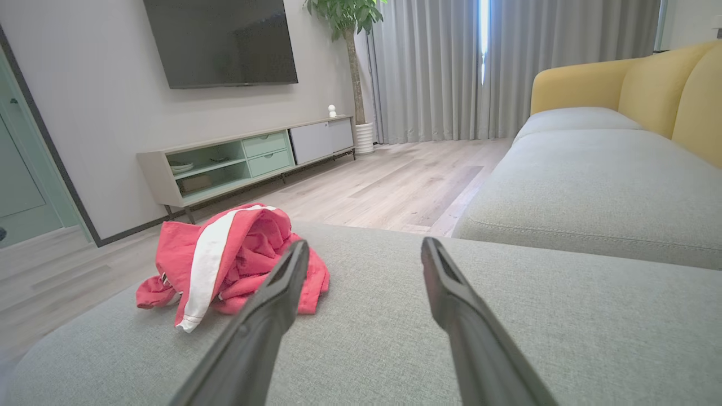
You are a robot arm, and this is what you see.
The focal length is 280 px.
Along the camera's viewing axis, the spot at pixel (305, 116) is 10 ft out.
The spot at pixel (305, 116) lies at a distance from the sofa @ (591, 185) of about 9 ft.
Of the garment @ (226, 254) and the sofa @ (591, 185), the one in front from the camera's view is the garment.
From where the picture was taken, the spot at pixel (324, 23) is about 10 ft away.
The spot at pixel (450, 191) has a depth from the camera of 6 ft.
